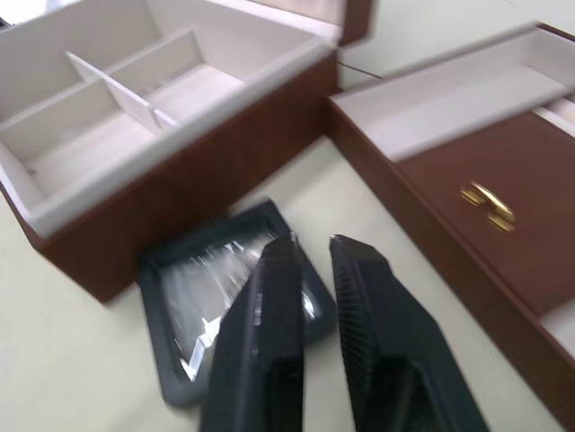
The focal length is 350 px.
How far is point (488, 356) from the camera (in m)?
0.130
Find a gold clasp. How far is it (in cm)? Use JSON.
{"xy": [501, 216], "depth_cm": 13.5}
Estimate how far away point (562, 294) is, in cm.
11.4
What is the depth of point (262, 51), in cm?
22.6
